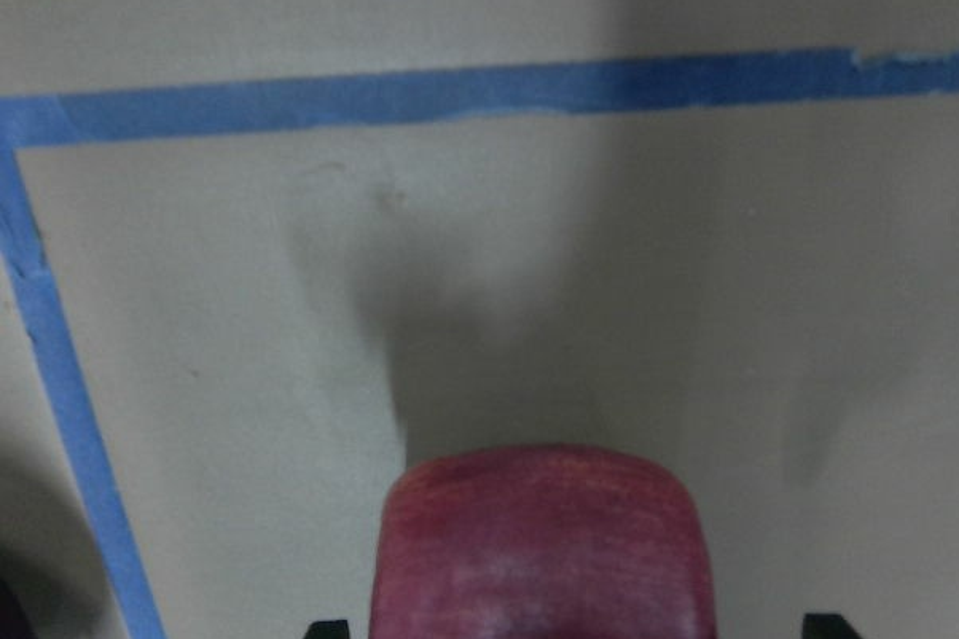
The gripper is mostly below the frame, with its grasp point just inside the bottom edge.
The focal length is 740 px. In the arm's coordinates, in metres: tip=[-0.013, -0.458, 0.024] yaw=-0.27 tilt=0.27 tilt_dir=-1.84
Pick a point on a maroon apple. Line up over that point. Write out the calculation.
Maroon apple: pixel (544, 615)
Where the gripper would land: (562, 543)
Offset right in the picture ≈ -0.006 m
Offset up in the picture ≈ 0.026 m (as if seen from straight overhead; perspective puts the point's pixel below the landing spot)
Picture right, in the arm's axes = (cos(yaw), sin(yaw)) = (cos(-0.27), sin(-0.27)) = (0.964, -0.267)
Picture up, in the arm's axes = (-sin(yaw), cos(yaw)) = (0.267, 0.964)
Move = offset right * picture right + offset up * picture up = -0.006 * (0.964, -0.267) + 0.026 * (0.267, 0.964) = (0.001, 0.027) m
Target = tip + move = (-0.013, -0.458) + (0.001, 0.027) = (-0.012, -0.431) m
Distance to move = sqrt(0.001^2 + 0.027^2) = 0.027 m
Already lined up (within 0.02 m)? 0.027 >= 0.02, so no
